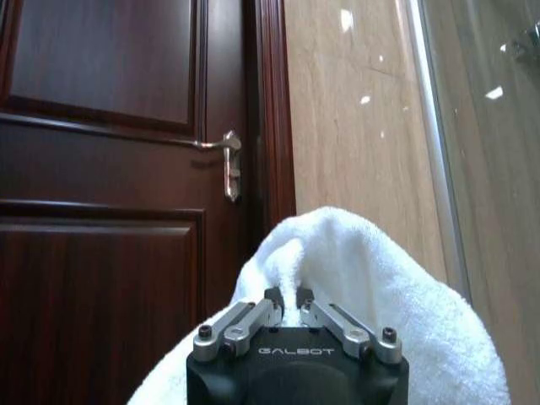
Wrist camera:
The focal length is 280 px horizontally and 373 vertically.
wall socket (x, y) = not in the image
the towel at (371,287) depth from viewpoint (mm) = 203
